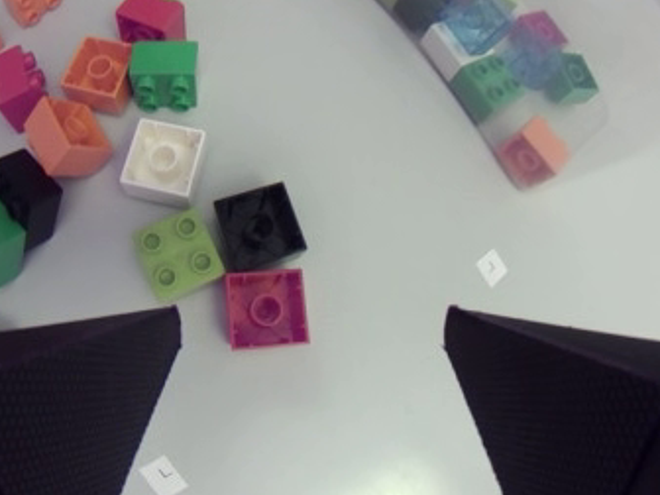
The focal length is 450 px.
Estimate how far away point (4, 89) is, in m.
0.17
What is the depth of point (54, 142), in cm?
16.6
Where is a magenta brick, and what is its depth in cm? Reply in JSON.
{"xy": [264, 305], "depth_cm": 18.5}
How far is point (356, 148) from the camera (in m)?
0.23
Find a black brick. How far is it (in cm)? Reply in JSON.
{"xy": [252, 224], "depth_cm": 19.2}
